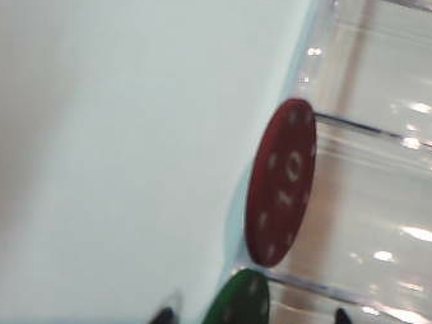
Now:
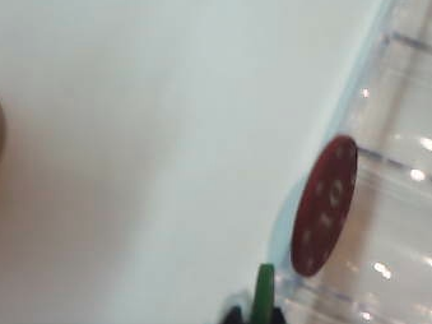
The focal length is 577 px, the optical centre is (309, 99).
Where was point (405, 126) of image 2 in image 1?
[367, 85]
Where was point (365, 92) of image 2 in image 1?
[317, 51]
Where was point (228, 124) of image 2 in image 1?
[164, 103]
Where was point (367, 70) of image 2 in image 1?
[317, 28]
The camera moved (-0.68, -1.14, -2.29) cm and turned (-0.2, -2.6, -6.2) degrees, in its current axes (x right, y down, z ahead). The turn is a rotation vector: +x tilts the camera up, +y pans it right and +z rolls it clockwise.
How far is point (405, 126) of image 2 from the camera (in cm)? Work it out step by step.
Same point in image 1: (367, 85)
Lens distortion: small
Corrected for the turn = (367, 85) rotated by (0.2, 2.6, 6.2) degrees = (395, 91)
Disparity in y = 91 − 126 = -35 px
Pixels from centre = 91 − 99 = -8 px
Depth = (focal length × move down − pixels from centre × move ahead) ÷ disparity = (577 × (-1.14) − (-8) × (-2.29)) ÷ (-35) = (-657.78 − 18.32) ÷ (-35) = -676.1 ÷ (-35) = 19.3 cm
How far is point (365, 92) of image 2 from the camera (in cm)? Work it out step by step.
Same point in image 1: (317, 51)
Lens distortion: small
Corrected for the turn = (317, 51) rotated by (0.2, 2.6, 6.2) degrees = (348, 51)
Disparity in y = 51 − 92 = -41 px
Pixels from centre = 51 − 99 = -48 px
Depth = (focal length × move down − pixels from centre × move ahead) ÷ disparity = (577 × (-1.14) − (-48) × (-2.29)) ÷ (-41) = (-657.78 − 109.92) ÷ (-41) = -767.7 ÷ (-41) = 18.7 cm
